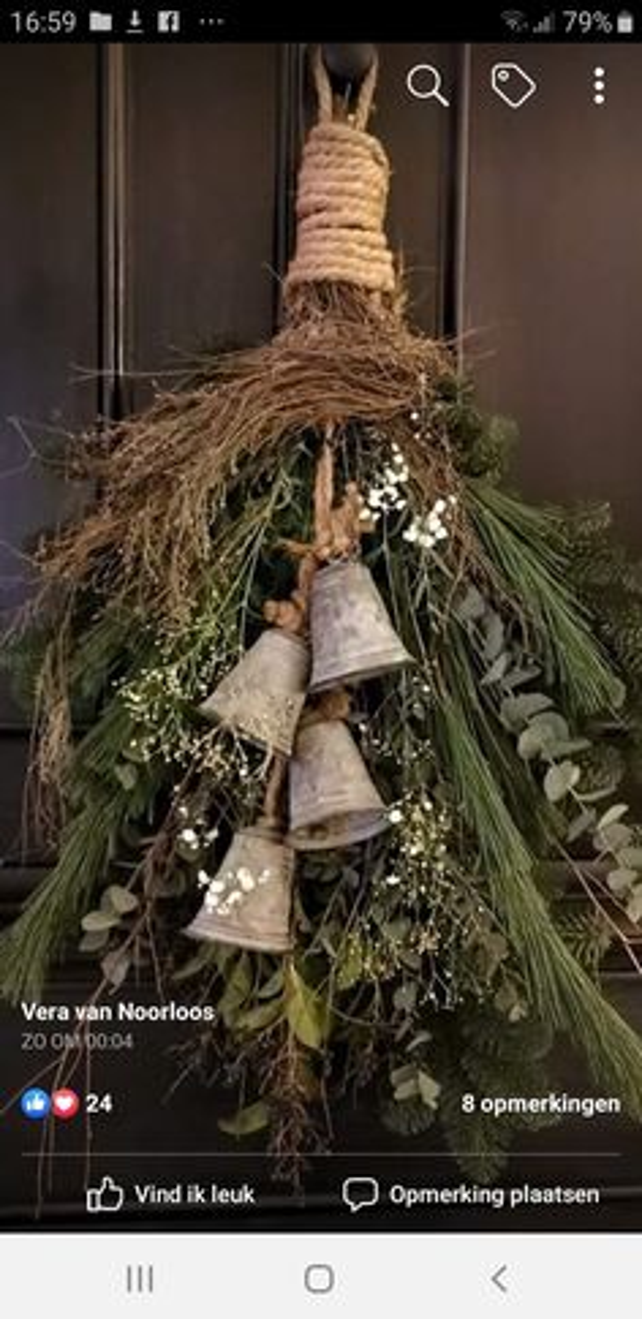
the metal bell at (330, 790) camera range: 4.6 feet
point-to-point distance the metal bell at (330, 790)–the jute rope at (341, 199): 1.3 feet
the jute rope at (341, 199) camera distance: 4.9 feet
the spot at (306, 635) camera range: 4.8 feet
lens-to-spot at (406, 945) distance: 4.8 feet
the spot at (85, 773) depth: 4.8 feet
